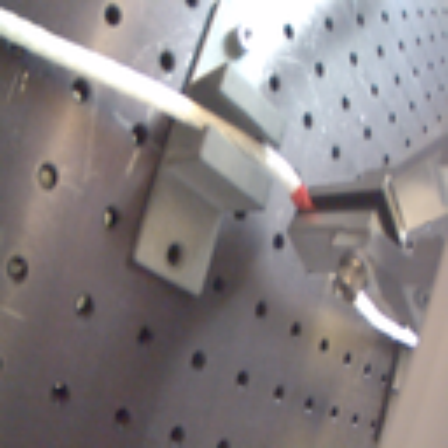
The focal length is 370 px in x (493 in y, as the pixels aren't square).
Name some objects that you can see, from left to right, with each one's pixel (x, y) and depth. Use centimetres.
1. gray metal bracket: [204, 176], 11.9 cm
2. gray metal bracket: [225, 89], 11.4 cm

